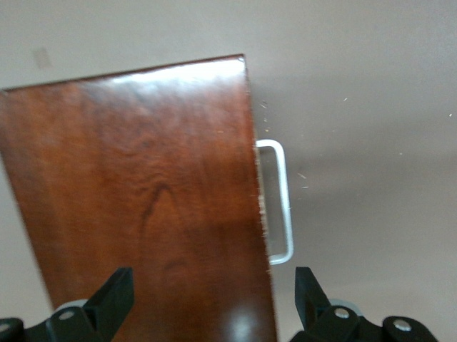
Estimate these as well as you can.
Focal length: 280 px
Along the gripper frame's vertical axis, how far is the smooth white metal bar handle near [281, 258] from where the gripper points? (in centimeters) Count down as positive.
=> 13
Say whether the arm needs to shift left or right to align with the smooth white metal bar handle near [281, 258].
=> right
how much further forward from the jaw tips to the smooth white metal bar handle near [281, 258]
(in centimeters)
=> 36
